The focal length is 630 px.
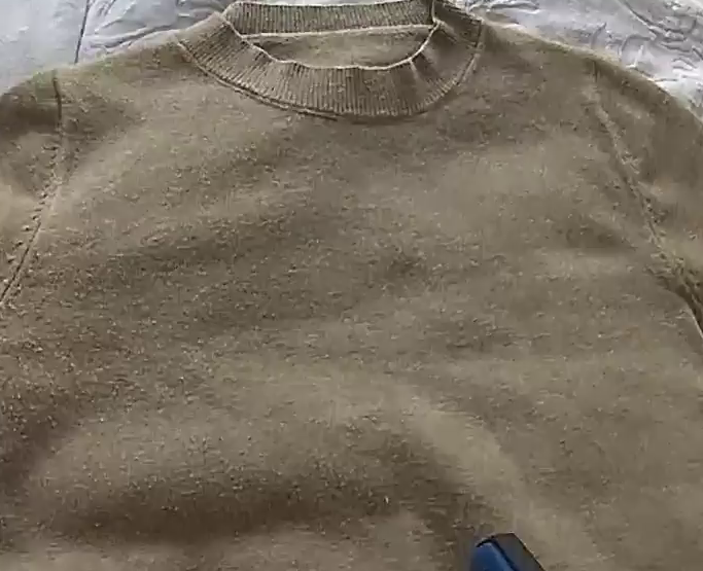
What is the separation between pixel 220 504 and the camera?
274 mm

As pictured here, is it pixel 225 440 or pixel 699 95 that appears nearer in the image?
pixel 225 440

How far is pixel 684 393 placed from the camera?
0.343m

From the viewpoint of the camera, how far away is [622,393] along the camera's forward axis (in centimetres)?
33.5

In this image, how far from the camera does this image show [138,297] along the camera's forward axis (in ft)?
1.000

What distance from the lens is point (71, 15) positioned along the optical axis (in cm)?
37.6

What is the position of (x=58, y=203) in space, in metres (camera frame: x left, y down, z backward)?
(0.156, -0.047, -0.318)

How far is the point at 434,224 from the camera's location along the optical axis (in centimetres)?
35.3

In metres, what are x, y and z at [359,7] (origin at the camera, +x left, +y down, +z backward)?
(-0.013, -0.184, -0.398)

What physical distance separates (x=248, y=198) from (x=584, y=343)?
0.661 ft

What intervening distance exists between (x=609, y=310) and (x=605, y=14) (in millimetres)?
235

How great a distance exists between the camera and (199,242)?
321mm

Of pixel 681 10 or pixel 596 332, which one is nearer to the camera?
pixel 596 332

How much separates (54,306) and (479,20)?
0.319 m

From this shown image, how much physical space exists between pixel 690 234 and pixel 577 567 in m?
0.228

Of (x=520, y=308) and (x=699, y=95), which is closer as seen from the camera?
(x=520, y=308)

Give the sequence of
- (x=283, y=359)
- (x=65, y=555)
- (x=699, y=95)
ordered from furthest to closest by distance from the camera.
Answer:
1. (x=699, y=95)
2. (x=283, y=359)
3. (x=65, y=555)

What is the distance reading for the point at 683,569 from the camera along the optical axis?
0.967ft

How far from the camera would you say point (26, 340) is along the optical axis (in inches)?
11.09

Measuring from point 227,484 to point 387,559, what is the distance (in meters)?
0.083

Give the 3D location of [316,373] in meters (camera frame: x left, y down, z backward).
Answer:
(0.017, 0.043, -0.309)

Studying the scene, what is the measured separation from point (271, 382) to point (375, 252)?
0.295 ft

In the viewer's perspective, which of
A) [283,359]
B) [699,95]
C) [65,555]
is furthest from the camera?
[699,95]
